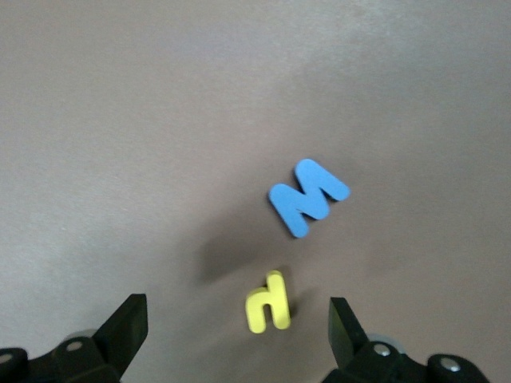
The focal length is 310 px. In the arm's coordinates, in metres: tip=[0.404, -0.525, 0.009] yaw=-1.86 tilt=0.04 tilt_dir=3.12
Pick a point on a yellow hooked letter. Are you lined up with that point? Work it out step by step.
Yellow hooked letter: at (269, 302)
Spot straight below the gripper: (240, 297)
Gap right in the picture ~ 0.017 m
Gap up in the picture ~ 0.001 m
Picture right, in the arm's axes = (cos(yaw), sin(yaw)) = (cos(-1.86), sin(-1.86)) = (-0.285, -0.958)
Picture up, in the arm's axes = (-sin(yaw), cos(yaw)) = (0.958, -0.285)
Move = gap right * picture right + gap up * picture up = 0.017 * (-0.285, -0.958) + 0.001 * (0.958, -0.285) = (-0.004, -0.017) m
Target = tip + move = (0.404, -0.525) + (-0.004, -0.017) = (0.400, -0.542) m
Distance to move = sqrt((-0.004)**2 + (-0.017)**2) = 0.017 m
Lined up (within 0.02 m)? 0.017 < 0.02, so yes
